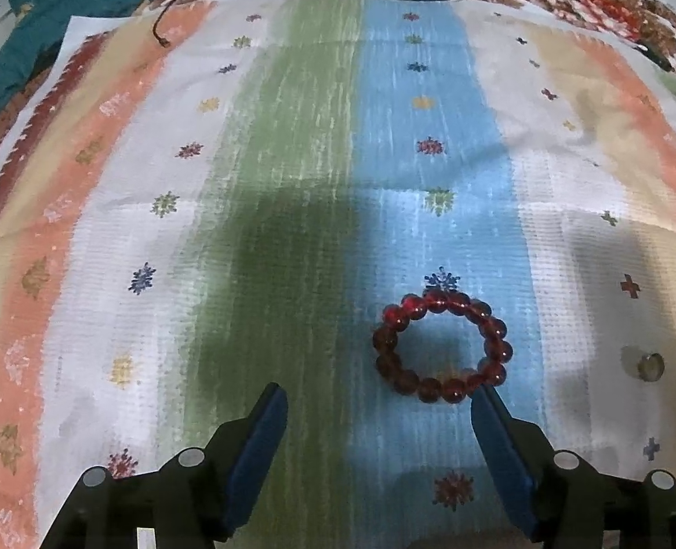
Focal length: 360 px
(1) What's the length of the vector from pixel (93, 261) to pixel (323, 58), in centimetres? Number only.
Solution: 27.5
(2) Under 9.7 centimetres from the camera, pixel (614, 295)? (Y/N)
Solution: N
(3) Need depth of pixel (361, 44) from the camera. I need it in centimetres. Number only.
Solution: 32.1
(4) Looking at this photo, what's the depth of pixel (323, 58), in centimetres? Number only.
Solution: 31.0
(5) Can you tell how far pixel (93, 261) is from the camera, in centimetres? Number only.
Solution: 21.7
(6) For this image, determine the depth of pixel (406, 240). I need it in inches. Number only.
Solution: 8.4
